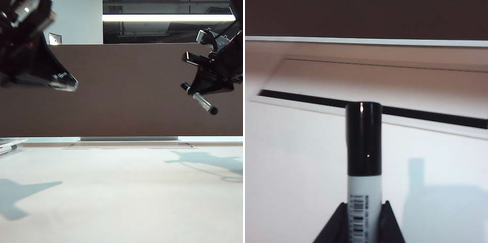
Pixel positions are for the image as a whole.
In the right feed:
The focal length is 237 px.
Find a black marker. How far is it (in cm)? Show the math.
Location: (363, 152)
Edges: (348, 174), (381, 174)
Apparent size = 381 - 348 = 33 px
Actual size: about 1.4 cm
Distance = focal length * actual size / apparent size = 237 * 1.4 / 33 = 10.1 cm
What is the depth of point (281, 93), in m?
0.401
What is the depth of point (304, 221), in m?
0.262
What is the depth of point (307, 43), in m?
0.472
